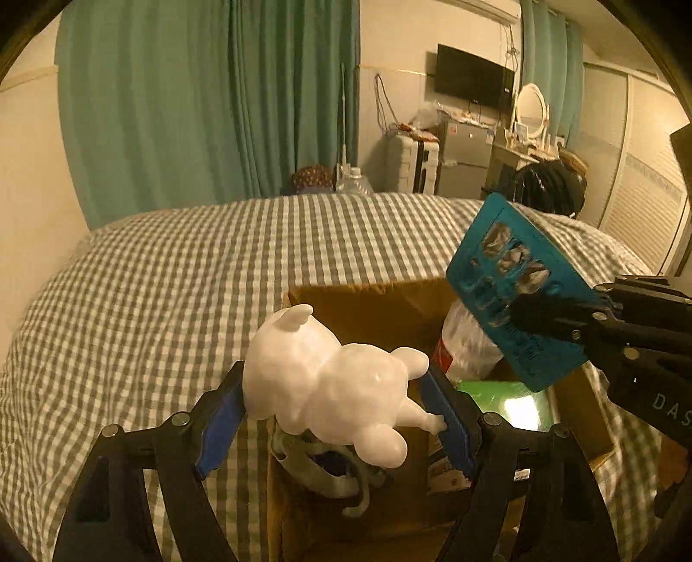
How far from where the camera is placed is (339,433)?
86 millimetres

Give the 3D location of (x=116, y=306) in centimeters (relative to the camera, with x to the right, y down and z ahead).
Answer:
(-28.5, 1.8, 25.4)

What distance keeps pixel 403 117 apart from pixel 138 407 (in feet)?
6.356

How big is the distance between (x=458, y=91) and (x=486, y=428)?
2.028 metres

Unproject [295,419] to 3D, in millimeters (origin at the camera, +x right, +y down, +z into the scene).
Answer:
(-16, 49, 93)

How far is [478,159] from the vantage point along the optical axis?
1.374 m

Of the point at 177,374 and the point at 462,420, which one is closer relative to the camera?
the point at 462,420

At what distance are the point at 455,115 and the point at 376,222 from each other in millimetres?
1642

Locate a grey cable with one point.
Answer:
(320, 474)

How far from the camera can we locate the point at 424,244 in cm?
34.4

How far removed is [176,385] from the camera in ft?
0.693

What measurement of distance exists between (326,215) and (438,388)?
0.344 meters

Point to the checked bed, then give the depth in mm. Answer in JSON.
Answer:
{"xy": [173, 281], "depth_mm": 302}

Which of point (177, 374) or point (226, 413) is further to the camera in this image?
point (177, 374)

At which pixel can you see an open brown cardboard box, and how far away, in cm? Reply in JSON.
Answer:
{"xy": [368, 302], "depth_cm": 20.3}

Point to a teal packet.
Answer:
(515, 276)

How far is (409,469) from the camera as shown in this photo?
165 mm

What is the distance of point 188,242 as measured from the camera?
0.347 meters

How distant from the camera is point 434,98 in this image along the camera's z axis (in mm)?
1361

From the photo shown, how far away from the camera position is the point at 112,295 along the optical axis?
0.259 meters

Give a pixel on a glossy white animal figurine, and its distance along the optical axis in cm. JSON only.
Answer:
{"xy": [333, 385], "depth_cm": 9.0}

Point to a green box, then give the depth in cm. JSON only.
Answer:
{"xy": [506, 400], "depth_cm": 15.1}

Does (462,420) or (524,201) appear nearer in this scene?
(462,420)
